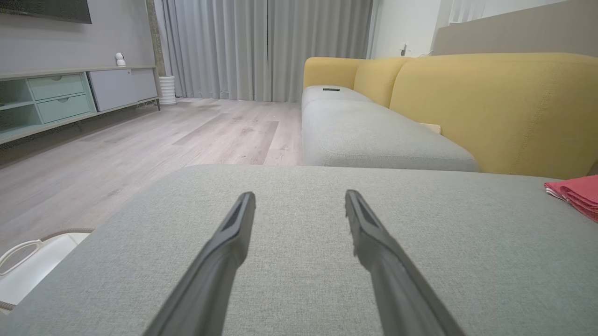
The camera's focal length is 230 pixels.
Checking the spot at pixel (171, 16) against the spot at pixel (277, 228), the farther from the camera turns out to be the spot at pixel (171, 16).
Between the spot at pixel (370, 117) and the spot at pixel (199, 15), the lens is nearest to the spot at pixel (370, 117).
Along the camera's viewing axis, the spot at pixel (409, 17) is 2.08 metres out.
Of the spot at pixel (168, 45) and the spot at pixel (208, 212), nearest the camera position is the spot at pixel (208, 212).
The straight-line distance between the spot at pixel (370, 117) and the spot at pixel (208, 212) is 0.91 metres.
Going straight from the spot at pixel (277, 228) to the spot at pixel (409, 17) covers 2.59 metres.
